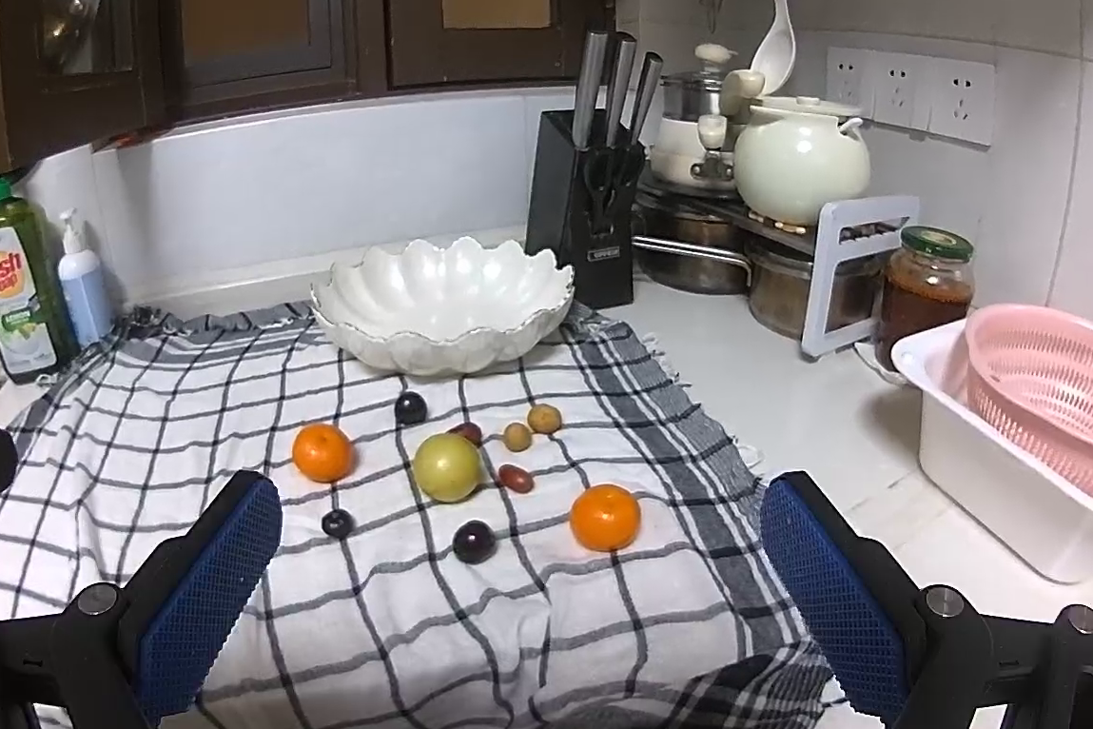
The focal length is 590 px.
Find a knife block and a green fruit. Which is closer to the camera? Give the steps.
Knife block: pixel (584, 239), depth ≈ 67.2 cm
Green fruit: pixel (446, 462), depth ≈ 38.5 cm
Depths: 38.5 < 67.2
Answer: green fruit
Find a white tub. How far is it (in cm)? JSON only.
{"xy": [1006, 479], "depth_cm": 28.0}
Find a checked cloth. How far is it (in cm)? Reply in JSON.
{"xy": [399, 702], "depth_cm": 26.4}
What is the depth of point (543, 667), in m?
0.266
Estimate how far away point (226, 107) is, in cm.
73.7
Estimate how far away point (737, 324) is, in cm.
65.4
